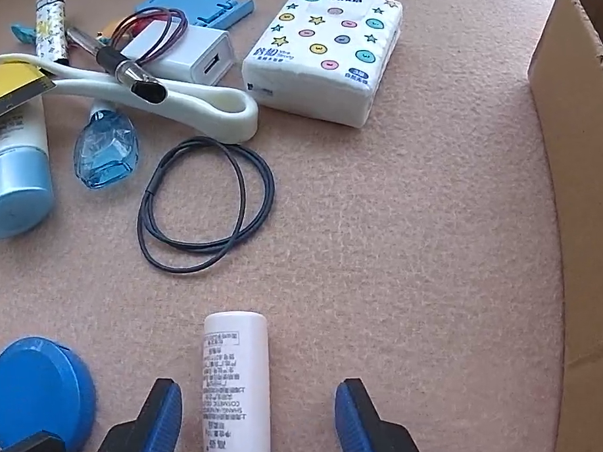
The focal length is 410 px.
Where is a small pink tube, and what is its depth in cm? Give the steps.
Pixel: (235, 413)
Endpoints: (202, 427), (271, 427)
Span in the image = 271 - 202 = 69 px
Actual span ≈ 2.1 cm
Depth = focal length · actual span / span in the image = 410 · 2.1 / 69 = 12.5 cm
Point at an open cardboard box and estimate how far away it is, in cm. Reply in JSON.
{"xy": [602, 236], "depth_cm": 9.2}
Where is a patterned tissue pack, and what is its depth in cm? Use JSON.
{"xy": [323, 55], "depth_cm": 14.0}
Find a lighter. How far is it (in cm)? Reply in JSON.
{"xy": [52, 25], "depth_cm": 20.9}
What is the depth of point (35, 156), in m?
0.162
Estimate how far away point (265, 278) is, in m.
0.144
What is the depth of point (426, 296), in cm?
13.3
